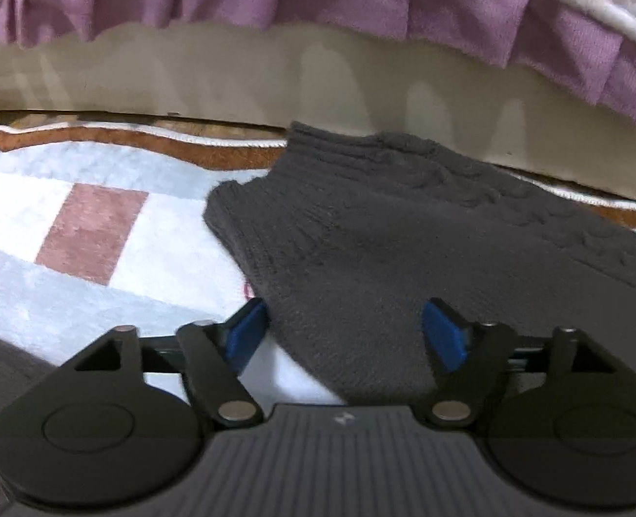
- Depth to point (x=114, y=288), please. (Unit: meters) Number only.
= 0.177
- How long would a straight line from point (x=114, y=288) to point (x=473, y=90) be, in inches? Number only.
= 8.9
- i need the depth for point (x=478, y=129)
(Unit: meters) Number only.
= 0.198
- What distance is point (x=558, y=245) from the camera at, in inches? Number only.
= 6.9
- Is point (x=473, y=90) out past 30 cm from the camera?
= No.
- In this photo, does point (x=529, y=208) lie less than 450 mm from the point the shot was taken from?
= Yes.
